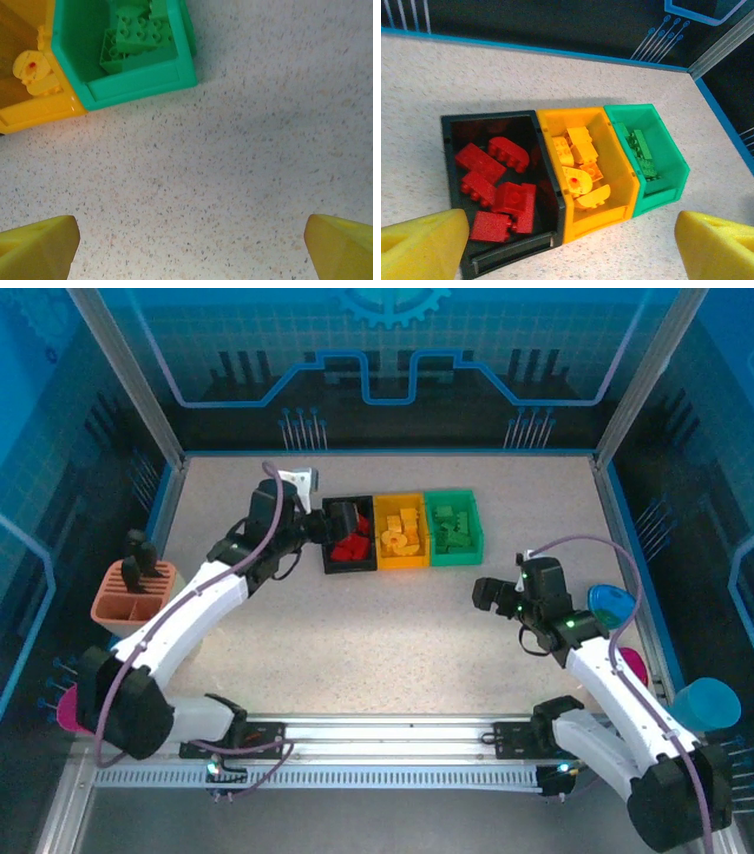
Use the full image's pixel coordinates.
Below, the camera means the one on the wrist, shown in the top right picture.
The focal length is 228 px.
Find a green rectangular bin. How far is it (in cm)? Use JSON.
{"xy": [632, 108], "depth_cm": 40.8}
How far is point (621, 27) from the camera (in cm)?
53.9
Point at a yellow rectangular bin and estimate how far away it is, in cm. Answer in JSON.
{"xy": [570, 112], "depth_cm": 34.7}
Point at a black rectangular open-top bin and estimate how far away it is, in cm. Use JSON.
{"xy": [491, 115], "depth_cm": 28.9}
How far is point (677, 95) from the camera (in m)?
0.641
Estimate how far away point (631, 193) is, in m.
0.328
